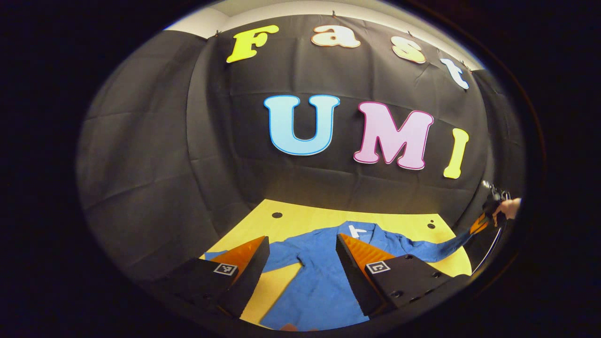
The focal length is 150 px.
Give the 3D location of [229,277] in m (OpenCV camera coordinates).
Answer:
(-0.044, 0.073, 0.064)

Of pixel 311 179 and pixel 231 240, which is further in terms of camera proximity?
pixel 311 179

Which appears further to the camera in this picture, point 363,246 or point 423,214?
point 423,214

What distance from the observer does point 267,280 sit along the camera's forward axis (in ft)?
1.156

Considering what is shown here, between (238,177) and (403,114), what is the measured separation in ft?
3.080

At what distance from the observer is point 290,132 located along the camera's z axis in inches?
25.14

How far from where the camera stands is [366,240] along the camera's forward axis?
0.547m

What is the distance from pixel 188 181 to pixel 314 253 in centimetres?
72.9

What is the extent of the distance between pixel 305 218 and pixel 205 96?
932mm

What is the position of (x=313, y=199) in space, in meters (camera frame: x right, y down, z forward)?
(0.070, 0.157, 0.790)

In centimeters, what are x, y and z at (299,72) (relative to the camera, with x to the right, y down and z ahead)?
(-0.4, -48.6, 50.6)

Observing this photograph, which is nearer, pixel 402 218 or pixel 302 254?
pixel 302 254

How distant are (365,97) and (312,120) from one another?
0.832ft

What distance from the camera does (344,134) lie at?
593mm

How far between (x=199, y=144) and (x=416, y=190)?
1184mm

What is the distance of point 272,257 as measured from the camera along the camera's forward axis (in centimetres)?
45.0

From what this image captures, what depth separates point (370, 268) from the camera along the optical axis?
2.86 inches

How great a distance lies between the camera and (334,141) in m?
0.617

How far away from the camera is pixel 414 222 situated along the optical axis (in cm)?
61.6

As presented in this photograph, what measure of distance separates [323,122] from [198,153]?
0.660m

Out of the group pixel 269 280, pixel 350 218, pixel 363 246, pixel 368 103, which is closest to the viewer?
pixel 363 246

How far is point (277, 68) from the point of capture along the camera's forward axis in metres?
0.512

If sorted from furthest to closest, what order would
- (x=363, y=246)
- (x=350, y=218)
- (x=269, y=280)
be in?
1. (x=350, y=218)
2. (x=269, y=280)
3. (x=363, y=246)
